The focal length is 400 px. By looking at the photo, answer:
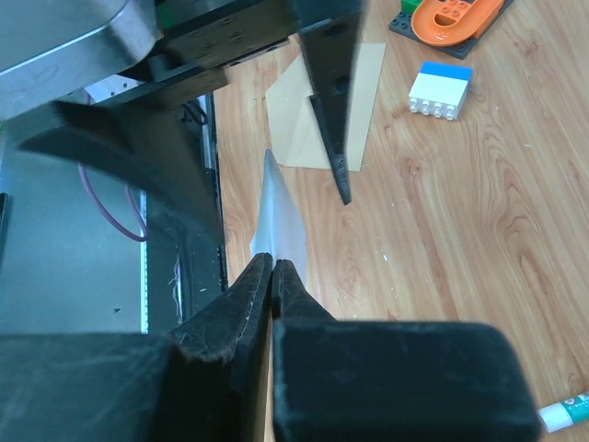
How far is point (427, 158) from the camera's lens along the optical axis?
20.17 inches

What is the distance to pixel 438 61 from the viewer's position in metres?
0.558

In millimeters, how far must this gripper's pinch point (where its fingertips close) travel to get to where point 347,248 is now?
363

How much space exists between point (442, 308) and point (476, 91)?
11.51 inches

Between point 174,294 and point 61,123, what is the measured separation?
0.461 m

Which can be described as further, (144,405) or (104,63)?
(104,63)

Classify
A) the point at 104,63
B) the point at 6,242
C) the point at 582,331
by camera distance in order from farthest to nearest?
the point at 6,242 > the point at 582,331 > the point at 104,63

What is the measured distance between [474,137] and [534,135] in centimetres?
6.7

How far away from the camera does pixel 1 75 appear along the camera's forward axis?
0.239 ft

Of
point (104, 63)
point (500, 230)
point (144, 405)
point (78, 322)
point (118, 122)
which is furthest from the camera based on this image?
point (78, 322)

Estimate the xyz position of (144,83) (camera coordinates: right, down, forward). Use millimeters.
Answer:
(-63, -58, 166)

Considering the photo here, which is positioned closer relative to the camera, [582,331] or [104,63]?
[104,63]

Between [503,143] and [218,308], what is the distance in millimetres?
497

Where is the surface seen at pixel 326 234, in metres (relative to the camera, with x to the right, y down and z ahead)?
(0.042, 0.017, 0.519)

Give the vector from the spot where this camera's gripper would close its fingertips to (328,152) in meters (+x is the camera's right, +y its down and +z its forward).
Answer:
(0.023, -0.048, 0.031)

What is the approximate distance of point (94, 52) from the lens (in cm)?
7.4

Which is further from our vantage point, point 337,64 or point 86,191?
point 86,191

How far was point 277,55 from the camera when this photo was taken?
659 millimetres

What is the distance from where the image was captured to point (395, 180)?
515 mm

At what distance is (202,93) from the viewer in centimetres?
19.7

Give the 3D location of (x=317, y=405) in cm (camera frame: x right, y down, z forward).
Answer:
(0.2, 1.4, 3.0)

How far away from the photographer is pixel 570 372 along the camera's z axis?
0.388 m

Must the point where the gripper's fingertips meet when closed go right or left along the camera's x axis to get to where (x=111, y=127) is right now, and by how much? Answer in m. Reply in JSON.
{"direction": "left", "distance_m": 0.061}

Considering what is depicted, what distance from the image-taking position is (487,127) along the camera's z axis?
50.2 centimetres

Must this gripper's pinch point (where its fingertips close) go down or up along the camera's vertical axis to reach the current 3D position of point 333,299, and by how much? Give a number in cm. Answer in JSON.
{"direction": "down", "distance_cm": 7.9}

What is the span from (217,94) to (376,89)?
0.270m

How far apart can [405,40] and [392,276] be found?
35.7 cm
